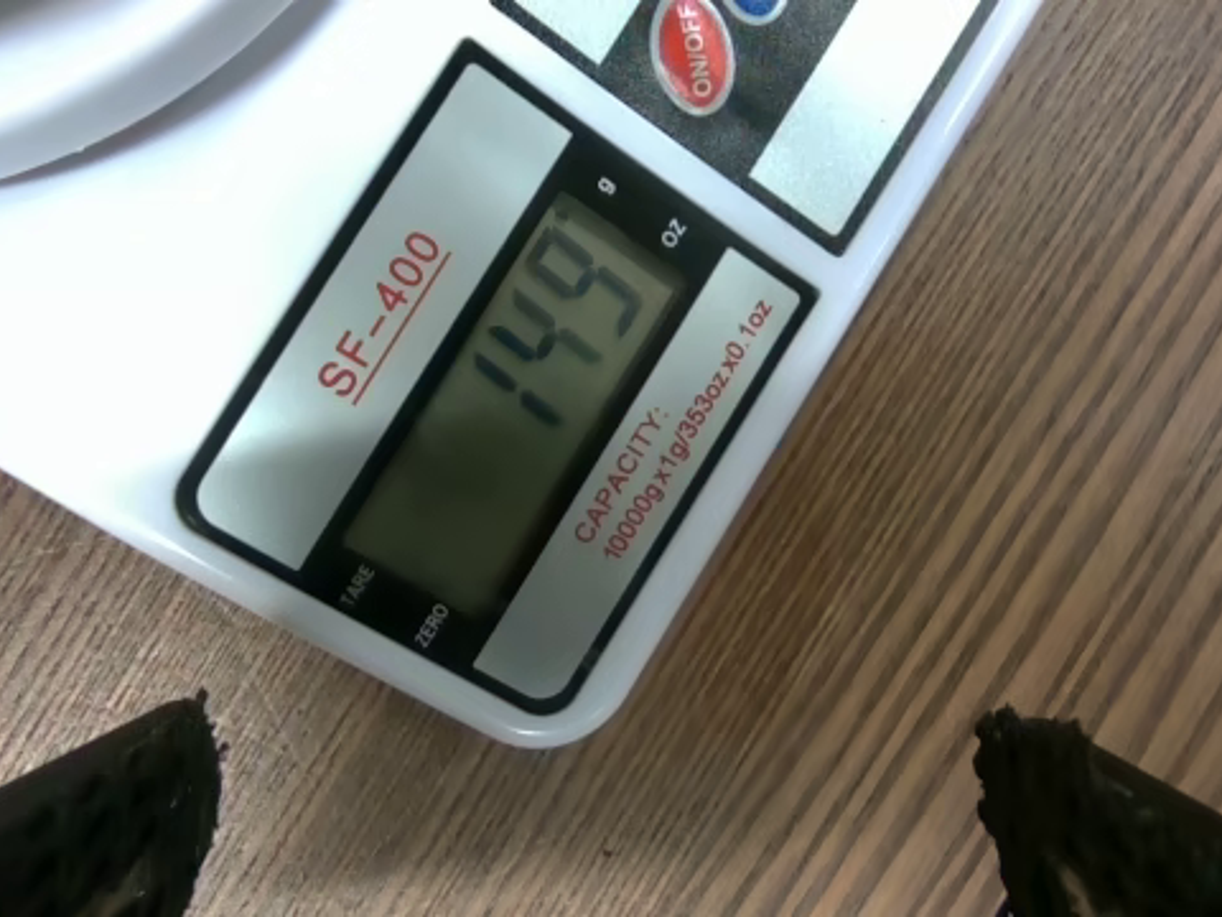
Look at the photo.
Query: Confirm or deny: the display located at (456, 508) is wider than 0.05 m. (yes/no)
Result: No
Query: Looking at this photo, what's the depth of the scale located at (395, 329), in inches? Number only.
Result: 4.0
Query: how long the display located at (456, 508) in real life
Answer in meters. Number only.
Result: 0.051
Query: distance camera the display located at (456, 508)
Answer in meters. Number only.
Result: 0.104
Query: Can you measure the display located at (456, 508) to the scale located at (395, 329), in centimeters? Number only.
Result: 2.3
